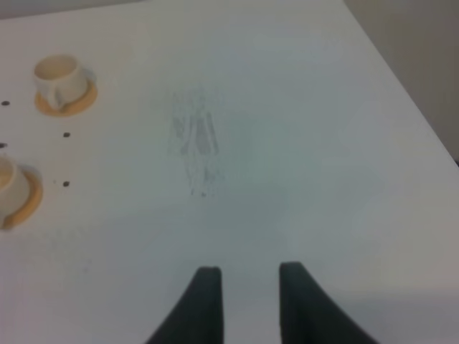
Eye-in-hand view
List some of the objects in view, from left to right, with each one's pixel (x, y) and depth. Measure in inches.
1. round wooden coaster: [34, 199], 14.9 in
2. white mug: [60, 79], 17.3 in
3. round wooden coaster: [85, 102], 18.3 in

